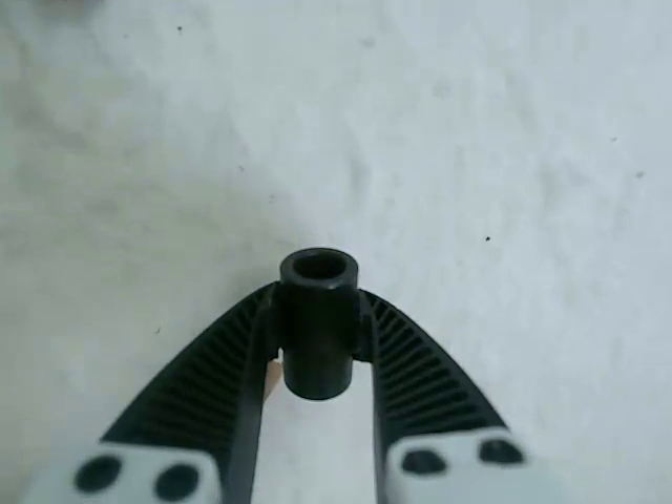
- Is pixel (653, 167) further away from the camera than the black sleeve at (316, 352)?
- yes
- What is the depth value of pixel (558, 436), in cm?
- approx. 16.2 cm
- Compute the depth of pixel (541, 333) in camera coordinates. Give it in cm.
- approx. 15.6 cm
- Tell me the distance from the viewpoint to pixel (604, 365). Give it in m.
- approx. 0.159 m
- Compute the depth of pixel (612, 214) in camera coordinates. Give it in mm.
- approx. 152 mm
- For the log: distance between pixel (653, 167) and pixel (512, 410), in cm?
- approx. 9.0 cm
